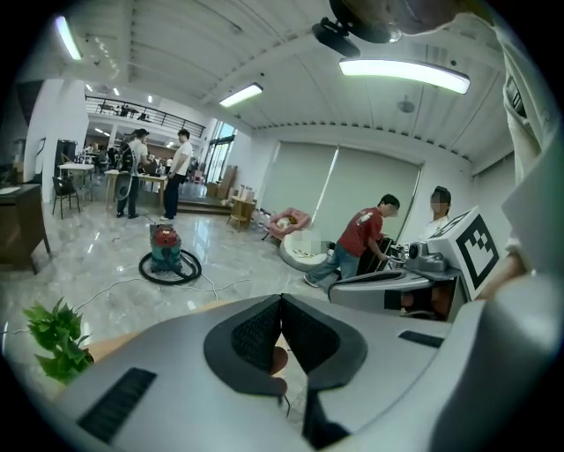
[request] dist the spot at x=238, y=294 to the spot at x=248, y=154? Measure in feet.
[reply] Approximately 13.4 feet
[request] Distance of the spot at x=280, y=169 from the lens? Measure in feet.
[reply] Approximately 11.4 feet
[request] How far back from the lens is the spot at x=297, y=105? Measure in feet.
[reply] Approximately 6.7 feet
[request] In this photo, does the spot at x=318, y=193 lie less than 5 feet from the point the shot was taken from?
[reply] No
[request] Need the closer of the spot at x=248, y=154 and the spot at x=397, y=188 to the camera.
[reply] The spot at x=397, y=188
[request] Report the depth value at the spot at x=220, y=289. Measure in feet.
[reply] Approximately 4.2 feet
[request] What distance is there between the spot at x=397, y=188 and the spot at x=220, y=289? Measure in feet.
[reply] Approximately 10.5 feet
[request] What depth does the camera see the spot at x=238, y=294 at? Measure in feet.
[reply] Approximately 4.3 feet
